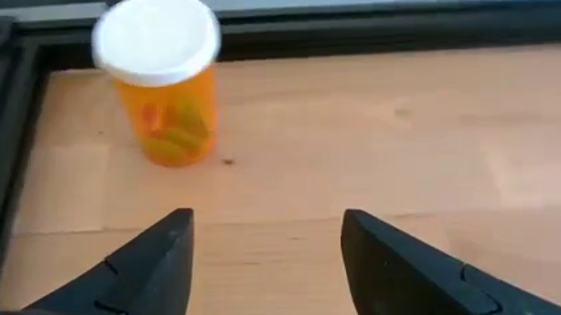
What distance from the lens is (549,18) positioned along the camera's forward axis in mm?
266

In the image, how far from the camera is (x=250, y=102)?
9.03 inches

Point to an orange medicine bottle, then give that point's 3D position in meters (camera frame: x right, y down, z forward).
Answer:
[159,90], at (-0.044, -0.024, 0.151)

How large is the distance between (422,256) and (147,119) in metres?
0.120

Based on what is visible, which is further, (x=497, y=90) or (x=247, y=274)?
(x=497, y=90)

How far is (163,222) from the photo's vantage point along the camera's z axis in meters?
0.097

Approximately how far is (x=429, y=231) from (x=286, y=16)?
133mm

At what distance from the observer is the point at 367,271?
9.0 centimetres

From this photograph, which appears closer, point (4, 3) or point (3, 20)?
point (3, 20)

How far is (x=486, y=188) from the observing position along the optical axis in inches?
8.23

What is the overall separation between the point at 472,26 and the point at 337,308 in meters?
0.180

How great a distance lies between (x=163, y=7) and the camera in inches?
6.45

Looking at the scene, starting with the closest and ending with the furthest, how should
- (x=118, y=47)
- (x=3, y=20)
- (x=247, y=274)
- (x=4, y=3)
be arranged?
(x=118, y=47)
(x=247, y=274)
(x=3, y=20)
(x=4, y=3)

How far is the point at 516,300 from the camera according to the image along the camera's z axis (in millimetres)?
69

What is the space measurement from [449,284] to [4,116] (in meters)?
0.198

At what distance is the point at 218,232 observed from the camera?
187mm

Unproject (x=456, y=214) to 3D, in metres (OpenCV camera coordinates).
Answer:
(0.076, 0.025, 0.200)

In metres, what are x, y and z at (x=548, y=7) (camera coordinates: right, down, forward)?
(0.153, -0.087, 0.270)
